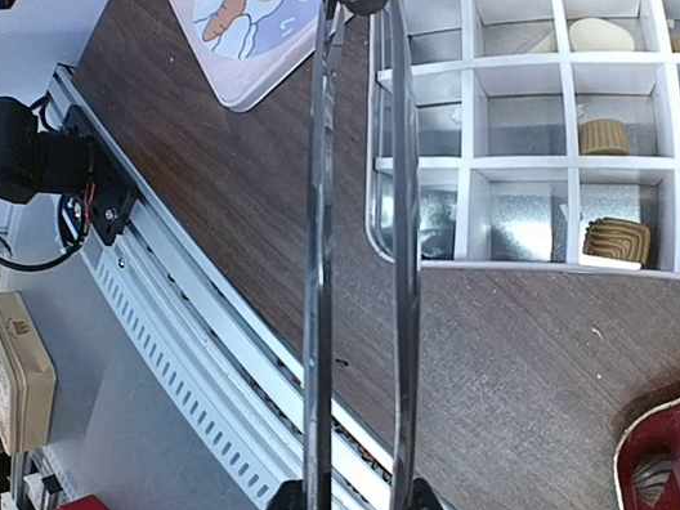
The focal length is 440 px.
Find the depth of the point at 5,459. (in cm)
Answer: 200.2 centimeters
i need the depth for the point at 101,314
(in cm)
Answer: 40.2 centimeters
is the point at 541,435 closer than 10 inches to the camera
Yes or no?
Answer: yes
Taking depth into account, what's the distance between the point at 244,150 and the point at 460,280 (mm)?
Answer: 178 millimeters
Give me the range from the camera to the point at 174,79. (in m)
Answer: 0.348 meters
